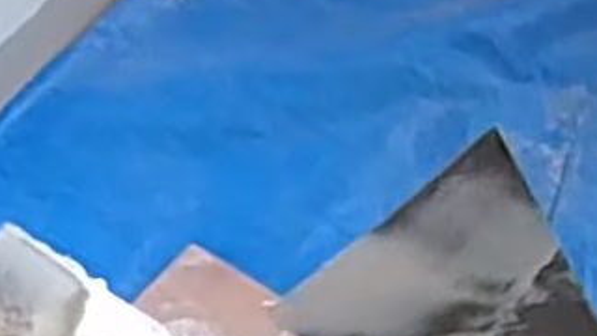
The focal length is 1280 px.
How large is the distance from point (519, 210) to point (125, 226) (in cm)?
70.9

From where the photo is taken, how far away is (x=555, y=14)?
1339 mm

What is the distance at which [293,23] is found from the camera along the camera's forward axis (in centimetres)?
128.7

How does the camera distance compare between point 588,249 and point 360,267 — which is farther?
point 588,249

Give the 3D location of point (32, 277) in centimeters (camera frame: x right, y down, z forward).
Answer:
(-9.4, 3.9, 45.2)

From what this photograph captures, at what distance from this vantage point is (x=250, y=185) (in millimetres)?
1158

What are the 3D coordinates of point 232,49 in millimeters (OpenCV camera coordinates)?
(-65, -116, 1249)

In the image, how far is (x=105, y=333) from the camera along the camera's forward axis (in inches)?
17.09

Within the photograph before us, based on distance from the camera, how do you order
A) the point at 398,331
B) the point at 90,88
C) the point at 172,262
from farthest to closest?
the point at 90,88
the point at 172,262
the point at 398,331

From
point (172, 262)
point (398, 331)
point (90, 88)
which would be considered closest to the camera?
point (398, 331)

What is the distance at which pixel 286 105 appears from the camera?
1215 millimetres

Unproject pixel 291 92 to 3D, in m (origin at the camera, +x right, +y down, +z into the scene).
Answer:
(-0.006, -0.073, 1.229)

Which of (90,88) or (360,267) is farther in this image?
(90,88)

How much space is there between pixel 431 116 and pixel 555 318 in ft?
2.597

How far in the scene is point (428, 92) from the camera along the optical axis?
1252mm

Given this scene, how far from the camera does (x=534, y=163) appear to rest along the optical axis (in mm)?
1219

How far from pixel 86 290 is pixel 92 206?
27.01 inches

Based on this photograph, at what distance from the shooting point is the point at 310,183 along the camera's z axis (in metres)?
1.166

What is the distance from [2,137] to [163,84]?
0.157m

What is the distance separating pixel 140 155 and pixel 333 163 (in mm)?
177

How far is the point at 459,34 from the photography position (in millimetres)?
1310

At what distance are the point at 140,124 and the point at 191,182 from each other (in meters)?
0.077
